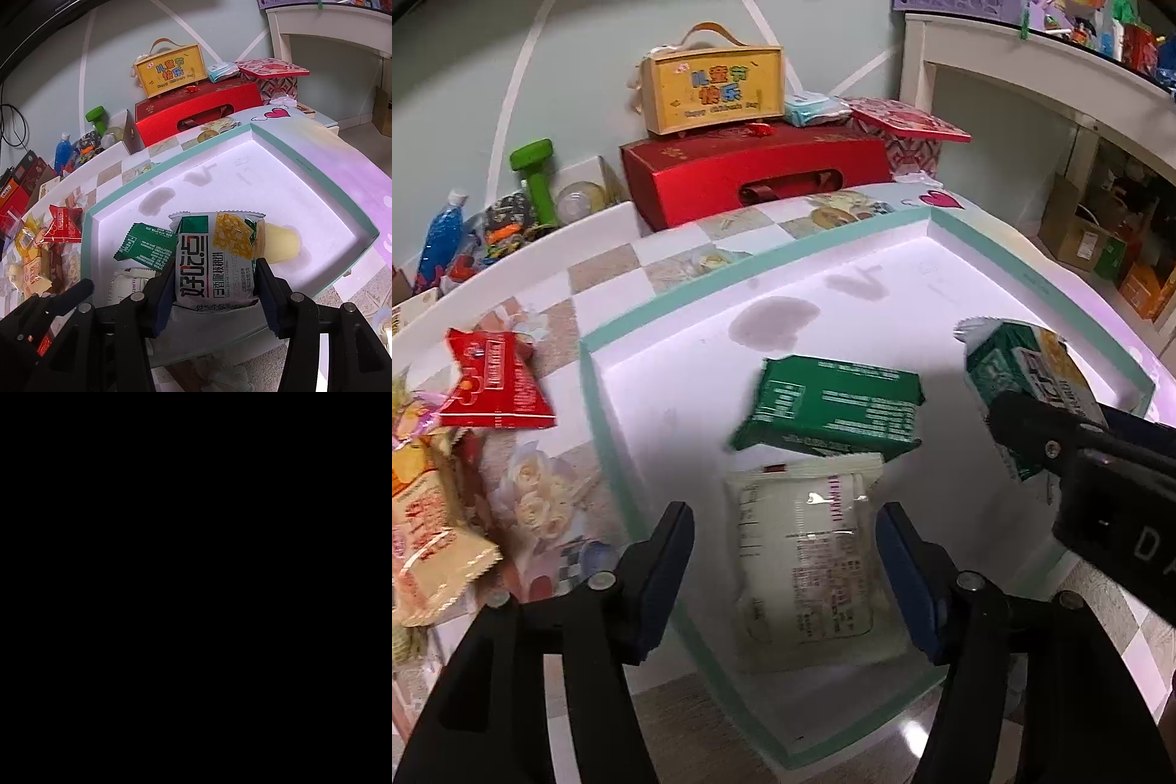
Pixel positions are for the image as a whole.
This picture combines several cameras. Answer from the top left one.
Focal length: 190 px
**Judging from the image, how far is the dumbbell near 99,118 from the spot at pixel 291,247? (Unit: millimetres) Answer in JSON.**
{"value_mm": 657}

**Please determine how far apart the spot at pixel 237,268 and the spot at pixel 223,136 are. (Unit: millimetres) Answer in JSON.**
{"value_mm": 209}

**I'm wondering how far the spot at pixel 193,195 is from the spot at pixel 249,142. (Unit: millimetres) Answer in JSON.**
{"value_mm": 126}

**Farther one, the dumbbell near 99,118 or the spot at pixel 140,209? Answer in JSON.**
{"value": "dumbbell near 99,118"}

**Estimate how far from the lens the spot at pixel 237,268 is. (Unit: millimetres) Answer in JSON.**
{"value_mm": 99}

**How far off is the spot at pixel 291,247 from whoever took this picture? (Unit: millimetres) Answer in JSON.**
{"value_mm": 126}

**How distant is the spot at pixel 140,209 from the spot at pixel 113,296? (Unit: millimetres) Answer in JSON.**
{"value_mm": 128}

